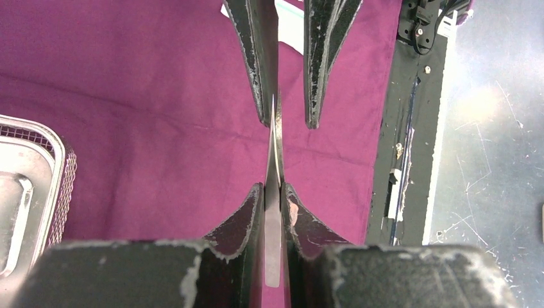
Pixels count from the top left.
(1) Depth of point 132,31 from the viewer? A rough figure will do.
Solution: Approximately 28 centimeters
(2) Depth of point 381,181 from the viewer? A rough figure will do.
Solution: Approximately 38 centimeters
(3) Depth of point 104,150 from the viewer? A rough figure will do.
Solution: Approximately 27 centimeters
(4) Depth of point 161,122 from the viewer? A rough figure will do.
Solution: Approximately 29 centimeters
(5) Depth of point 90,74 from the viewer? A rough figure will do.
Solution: Approximately 27 centimeters
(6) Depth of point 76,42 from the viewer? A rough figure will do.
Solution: Approximately 26 centimeters
